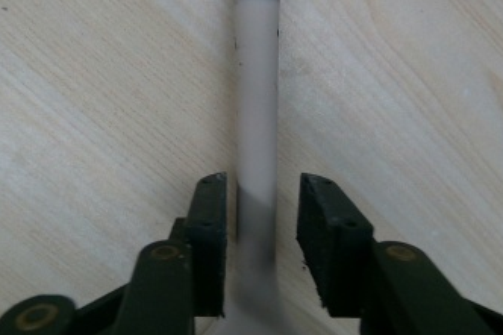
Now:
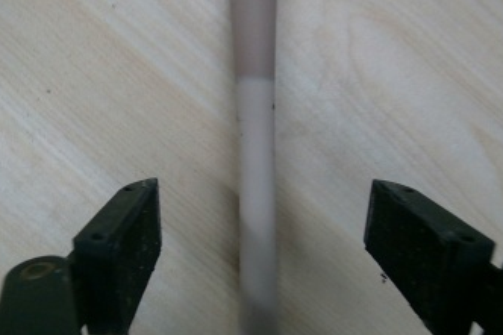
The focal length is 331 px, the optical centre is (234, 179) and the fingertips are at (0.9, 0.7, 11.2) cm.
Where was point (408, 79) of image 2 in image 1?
[423, 13]
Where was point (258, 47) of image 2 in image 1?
out of view
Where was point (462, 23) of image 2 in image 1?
out of view
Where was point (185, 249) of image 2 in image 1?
[175, 201]
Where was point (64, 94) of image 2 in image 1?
[25, 13]
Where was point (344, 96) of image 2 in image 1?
[353, 30]
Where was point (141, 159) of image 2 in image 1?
[121, 96]
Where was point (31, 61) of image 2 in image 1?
out of view
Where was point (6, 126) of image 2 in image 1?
out of view
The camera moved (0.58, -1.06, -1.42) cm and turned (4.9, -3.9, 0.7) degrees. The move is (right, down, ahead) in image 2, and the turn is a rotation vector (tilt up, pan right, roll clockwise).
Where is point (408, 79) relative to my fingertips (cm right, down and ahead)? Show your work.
Same point in image 1: (423, 13)
Lens distortion: small
With the camera's turn undone = (423, 13) rotated by (-4.9, 3.9, -0.7) degrees = (444, 39)
Shift in y = 39 − 79 = -40 px
Pixels from centre = 39 − 179 = -140 px
Depth = (focal length × move down − pixels from centre × move ahead) ÷ shift = (331 × (-1.06) − (-140) × (-1.42)) ÷ (-40) = (-350.86 − 198.8) ÷ (-40) = -549.66 ÷ (-40) = 13.7 cm
Right of the camera = (x − centre x) × depth ÷ focal length = (408 − 234) × 13.7 ÷ 331 = 7.2 cm
Down from the camera = (y − centre y) × depth ÷ focal length = (79 − 179) × 13.7 ÷ 331 = -4.1 cm
From the fingertips = (right, down, depth) − fingertips = (7.2, -4.1, 13.7) − (0.9, 0.7, 11.2) = (6.3, -4.8, 2.5) cm
Between the fingers? no
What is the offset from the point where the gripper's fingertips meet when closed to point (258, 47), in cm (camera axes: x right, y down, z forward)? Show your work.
Same point in image 1: out of view, so can't triangulate
Depth by eye ≈ 12.7 cm
Right of the camera = (x − centre x) × depth ÷ focal length = (258 − 234) × 12.7 ÷ 331 = 0.9 cm
Down from the camera = (y − centre y) × depth ÷ focal length = (47 − 179) × 12.7 ÷ 331 = -5.1 cm
From the fingertips = (right, down, depth) − fingertips = (0.9, -5.1, 12.7) − (0.9, 0.7, 11.2) = (0.0, -5.8, 1.5) cm
Between the fingers? no
